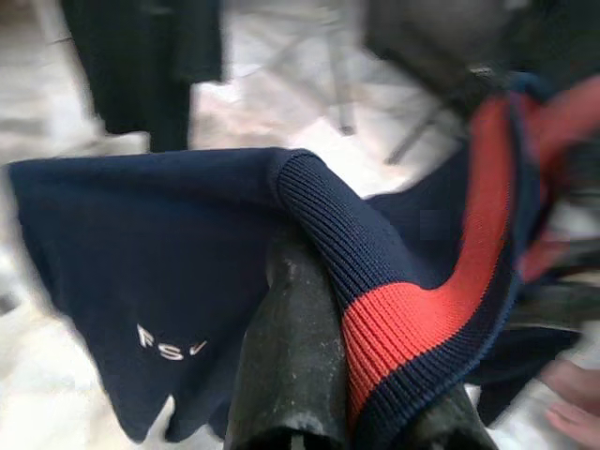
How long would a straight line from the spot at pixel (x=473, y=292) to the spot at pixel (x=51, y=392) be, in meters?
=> Roughly 0.874 m in a straight line.
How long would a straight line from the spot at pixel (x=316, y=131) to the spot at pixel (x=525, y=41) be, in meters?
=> Roughly 0.611 m in a straight line.
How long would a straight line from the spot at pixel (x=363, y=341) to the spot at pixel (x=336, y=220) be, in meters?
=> Roughly 0.023 m in a straight line.
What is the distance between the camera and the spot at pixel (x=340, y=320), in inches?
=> About 2.4 in.
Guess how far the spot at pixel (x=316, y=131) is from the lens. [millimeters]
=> Around 1241 mm.
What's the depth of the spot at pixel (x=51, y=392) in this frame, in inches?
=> Depth: 28.1 in.
